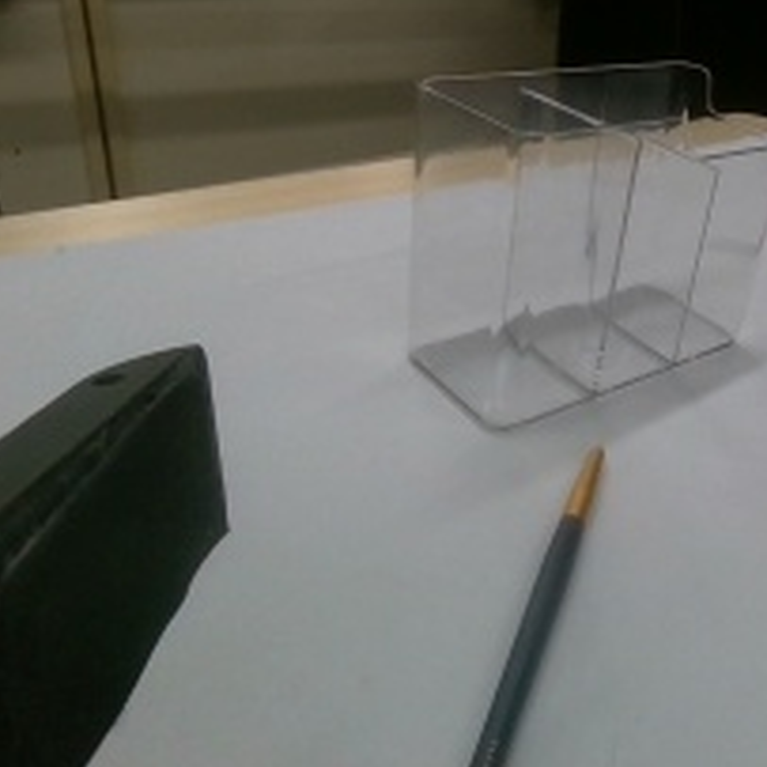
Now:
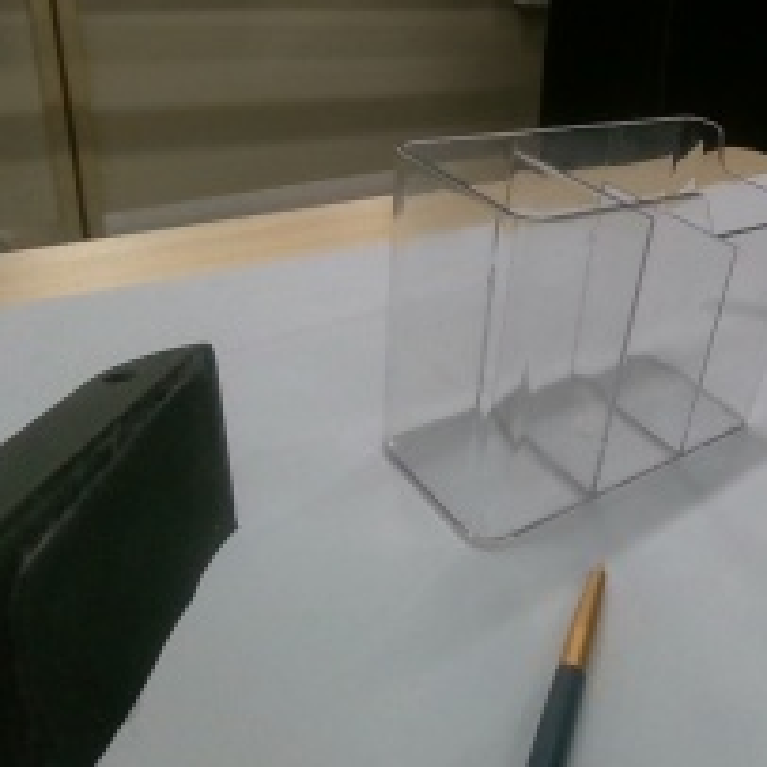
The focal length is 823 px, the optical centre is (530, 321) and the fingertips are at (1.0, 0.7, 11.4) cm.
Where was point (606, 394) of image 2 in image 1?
[603, 305]
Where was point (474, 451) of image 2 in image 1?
[488, 357]
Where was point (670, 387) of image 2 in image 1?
[663, 308]
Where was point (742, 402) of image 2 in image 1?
[731, 323]
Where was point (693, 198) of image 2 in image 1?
[678, 128]
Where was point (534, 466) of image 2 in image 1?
[542, 372]
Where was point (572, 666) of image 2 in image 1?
[573, 516]
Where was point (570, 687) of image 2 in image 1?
[571, 533]
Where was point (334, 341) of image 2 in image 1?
[359, 275]
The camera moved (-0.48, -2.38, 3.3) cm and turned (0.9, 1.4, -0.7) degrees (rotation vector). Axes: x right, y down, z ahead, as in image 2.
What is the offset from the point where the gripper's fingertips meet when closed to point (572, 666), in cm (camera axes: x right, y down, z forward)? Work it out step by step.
Same point in image 1: (573, 516)
Lens distortion: small
With the camera's turn undone = (573, 516) rotated by (-0.9, -1.4, 0.7) degrees = (551, 530)
Shift in y = 530 - 666 = -136 px
Pixels from centre = 530 - 321 = 209 px
Depth = (focal length * move down - pixels from centre * move ahead) / shift = (823 * (-2.38) - 209 * 3.3) / (-136) = (-1958.74 - 689.7) / (-136) = -2648.44 / (-136) = 19.5 cm
Right of the camera = (x - centre x) * depth / focal length = (572 - 530) * 19.5 / 823 = 1.0 cm
Down from the camera = (y - centre y) * depth / focal length = (666 - 321) * 19.5 / 823 = 8.2 cm
From the fingertips = (right, down, depth) - fingertips = (1.0, 8.2, 19.5) - (1.0, 0.7, 11.4) = (0.0, 7.5, 8.1) cm
Between the fingers? no
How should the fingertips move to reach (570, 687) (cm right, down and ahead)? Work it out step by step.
Same point in image 1: (571, 533)
Lens distortion: small
With the camera's turn undone = (571, 533) rotated by (-0.9, -1.4, 0.7) degrees = (548, 547)
Shift in y = 547 - 687 = -140 px
Pixels from centre = 547 - 321 = 226 px
Depth = (focal length * move down - pixels from centre * move ahead) / shift = (823 * (-2.38) - 226 * 3.3) / (-140) = (-1958.74 - 745.8) / (-140) = -2704.54 / (-140) = 19.3 cm
Right of the camera = (x - centre x) * depth / focal length = (570 - 530) * 19.3 / 823 = 0.9 cm
Down from the camera = (y - centre y) * depth / focal length = (687 - 321) * 19.3 / 823 = 8.6 cm
From the fingertips = (right, down, depth) - fingertips = (0.9, 8.6, 19.3) - (1.0, 0.7, 11.4) = (-0.1, 7.9, 7.9) cm
Between the fingers? no
